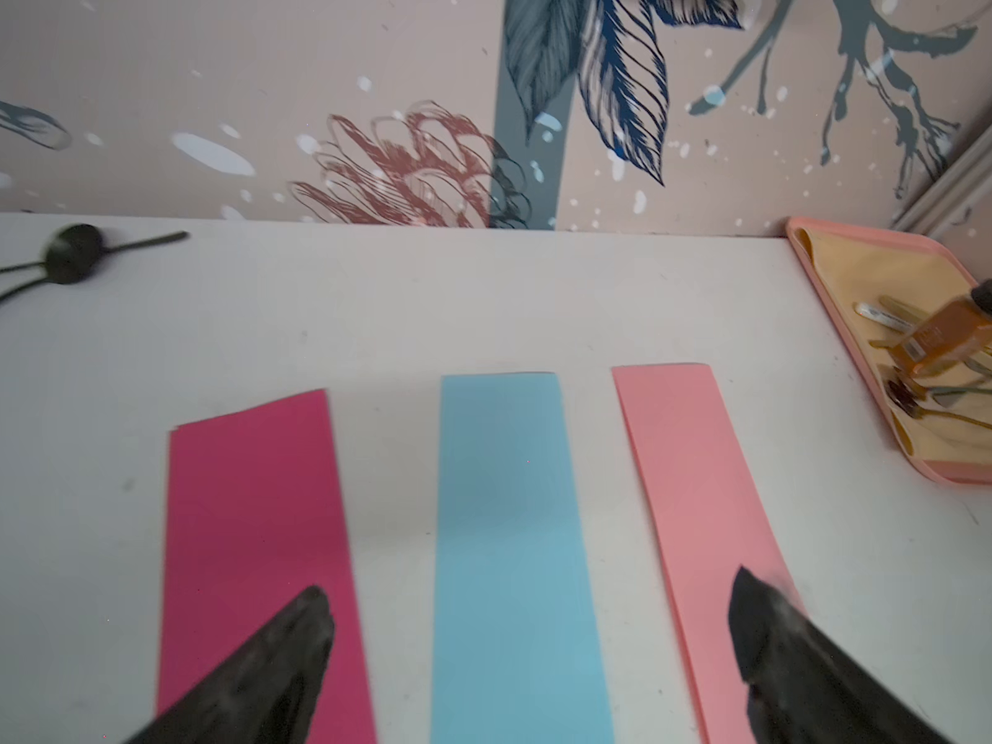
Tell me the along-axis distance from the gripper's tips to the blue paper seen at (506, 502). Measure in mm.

176 millimeters.

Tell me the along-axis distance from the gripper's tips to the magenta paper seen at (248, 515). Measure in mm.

146 millimeters.

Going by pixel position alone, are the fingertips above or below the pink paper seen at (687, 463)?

Below.

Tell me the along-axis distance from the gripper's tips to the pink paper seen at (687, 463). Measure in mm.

224 millimeters.

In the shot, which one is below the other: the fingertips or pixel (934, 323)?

The fingertips.

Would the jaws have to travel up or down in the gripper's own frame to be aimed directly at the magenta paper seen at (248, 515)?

Down.

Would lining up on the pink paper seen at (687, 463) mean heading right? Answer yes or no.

Yes.

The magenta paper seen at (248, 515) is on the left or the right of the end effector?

Left.

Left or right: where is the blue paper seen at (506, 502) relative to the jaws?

Left.

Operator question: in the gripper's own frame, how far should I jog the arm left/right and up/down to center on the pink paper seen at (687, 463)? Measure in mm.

Right 134 millimeters, down 148 millimeters.

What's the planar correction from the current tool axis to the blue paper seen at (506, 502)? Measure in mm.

Left 20 millimeters, down 142 millimeters.

